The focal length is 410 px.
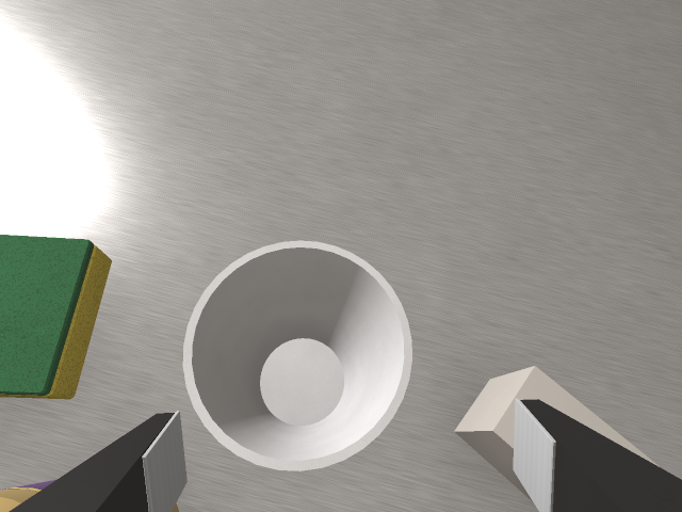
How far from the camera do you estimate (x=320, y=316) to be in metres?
0.22

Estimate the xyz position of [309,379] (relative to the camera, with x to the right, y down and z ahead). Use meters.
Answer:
(-0.019, 0.075, 0.245)

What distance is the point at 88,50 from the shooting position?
34.2 centimetres

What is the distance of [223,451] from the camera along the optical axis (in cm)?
23.0

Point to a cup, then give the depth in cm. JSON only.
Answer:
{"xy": [297, 355], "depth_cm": 25.1}

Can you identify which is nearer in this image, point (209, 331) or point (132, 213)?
point (209, 331)

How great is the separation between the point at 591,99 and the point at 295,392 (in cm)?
35.9

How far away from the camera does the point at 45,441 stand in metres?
0.23

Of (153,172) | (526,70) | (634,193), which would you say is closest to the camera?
(153,172)

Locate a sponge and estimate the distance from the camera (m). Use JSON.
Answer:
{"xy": [47, 313], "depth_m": 0.222}

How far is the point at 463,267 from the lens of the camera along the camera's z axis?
28.8 cm

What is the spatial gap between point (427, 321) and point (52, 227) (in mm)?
262

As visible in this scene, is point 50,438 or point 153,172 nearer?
point 50,438

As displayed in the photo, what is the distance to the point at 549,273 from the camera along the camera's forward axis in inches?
11.49

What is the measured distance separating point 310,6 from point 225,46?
95mm

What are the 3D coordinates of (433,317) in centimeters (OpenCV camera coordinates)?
(6.2, 4.1, 27.2)

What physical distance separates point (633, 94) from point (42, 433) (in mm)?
522

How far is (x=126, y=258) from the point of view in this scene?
0.889 feet

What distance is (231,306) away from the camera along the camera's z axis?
169mm
